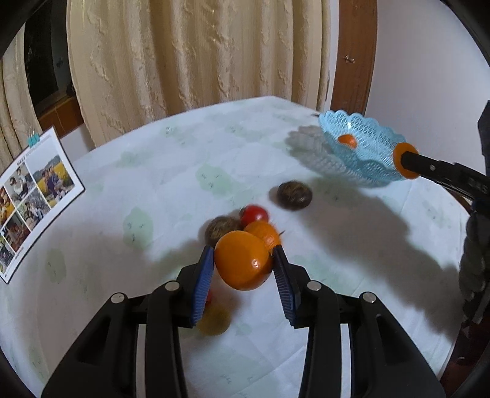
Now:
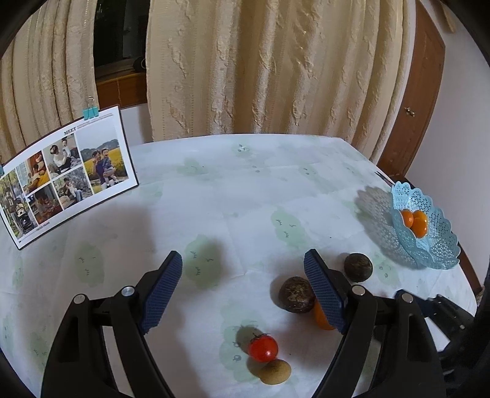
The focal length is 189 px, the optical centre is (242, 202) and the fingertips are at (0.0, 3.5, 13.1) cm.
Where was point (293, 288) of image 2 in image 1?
[214, 226]
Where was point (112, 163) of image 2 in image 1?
[59, 177]
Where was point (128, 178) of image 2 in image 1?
[75, 185]
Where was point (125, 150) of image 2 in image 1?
[66, 162]
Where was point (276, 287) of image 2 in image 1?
[202, 231]
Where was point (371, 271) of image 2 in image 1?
[309, 195]
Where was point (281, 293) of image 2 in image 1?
[206, 234]
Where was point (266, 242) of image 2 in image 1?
[192, 196]
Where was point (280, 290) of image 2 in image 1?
[206, 232]
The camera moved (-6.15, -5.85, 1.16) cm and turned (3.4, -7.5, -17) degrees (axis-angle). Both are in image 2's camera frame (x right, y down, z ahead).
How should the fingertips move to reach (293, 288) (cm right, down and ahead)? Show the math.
Same point in image 1: (214, 226)
Lens distortion: too large to triangulate
Depth by eye ≈ 17.2 cm
Right of the camera ≈ 5.1 cm
Down from the camera ≈ 8.7 cm
From the fingertips = (right, down, depth) - fingertips = (5.1, 8.7, 17.2) - (0.0, 3.5, 13.1) = (5.1, 5.2, 4.1) cm
Between the fingers? no
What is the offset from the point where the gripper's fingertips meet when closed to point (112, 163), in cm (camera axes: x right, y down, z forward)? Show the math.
Same point in image 1: (59, 177)
Lens distortion: too large to triangulate
Depth by eye ≈ 24.5 cm
Right of the camera ≈ -20.8 cm
Down from the camera ≈ -6.1 cm
From the fingertips = (right, down, depth) - fingertips = (-20.8, -6.1, 24.5) - (0.0, 3.5, 13.1) = (-20.8, -9.6, 11.4) cm
Between the fingers? no
